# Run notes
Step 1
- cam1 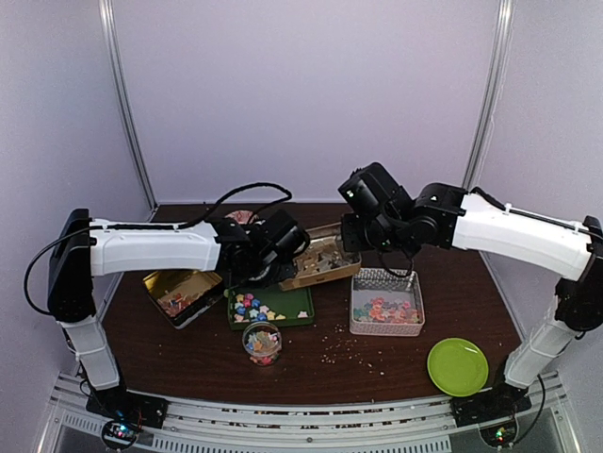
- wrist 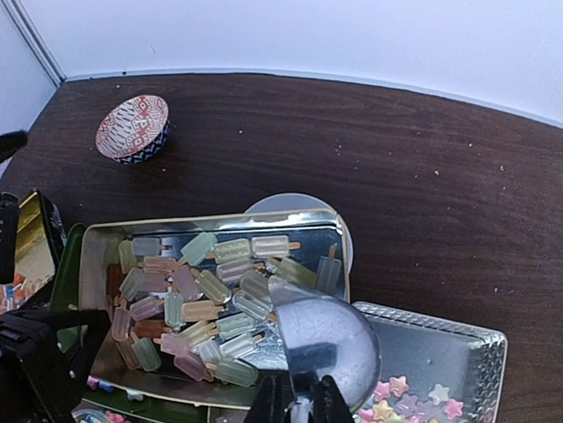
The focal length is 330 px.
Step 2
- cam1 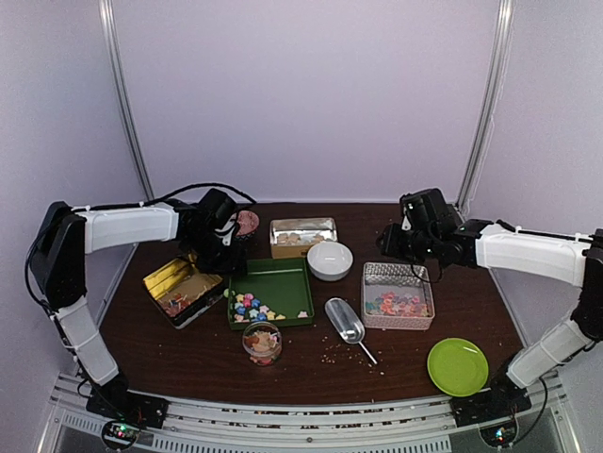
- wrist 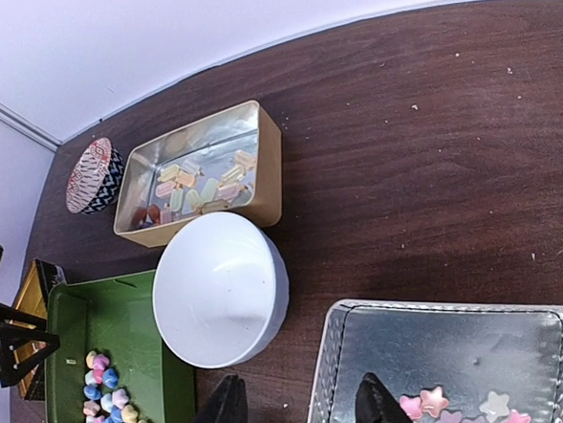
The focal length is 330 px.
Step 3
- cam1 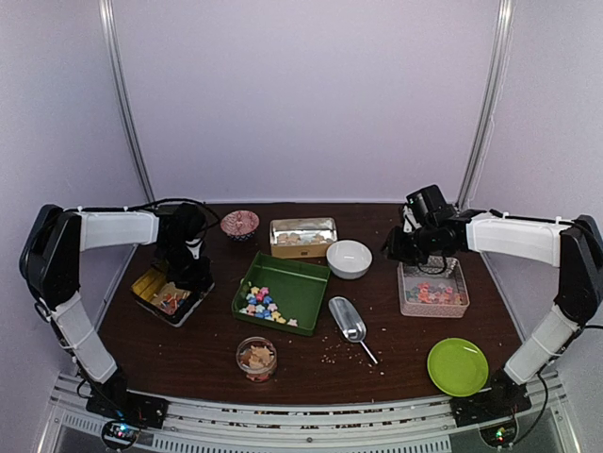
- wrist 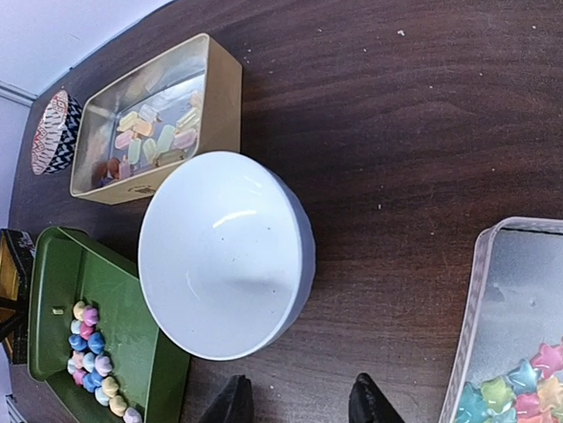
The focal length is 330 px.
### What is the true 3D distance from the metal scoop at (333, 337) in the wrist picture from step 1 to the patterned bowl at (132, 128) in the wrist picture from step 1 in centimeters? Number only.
46.9

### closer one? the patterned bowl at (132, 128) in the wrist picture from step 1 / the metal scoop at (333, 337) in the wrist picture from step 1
metal scoop

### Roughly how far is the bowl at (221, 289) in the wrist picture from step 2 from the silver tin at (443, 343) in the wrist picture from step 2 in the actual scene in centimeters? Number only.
19.0

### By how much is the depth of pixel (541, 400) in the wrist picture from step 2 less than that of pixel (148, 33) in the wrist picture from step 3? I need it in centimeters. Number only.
22.2

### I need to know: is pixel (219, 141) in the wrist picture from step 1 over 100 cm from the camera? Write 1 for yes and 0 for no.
0

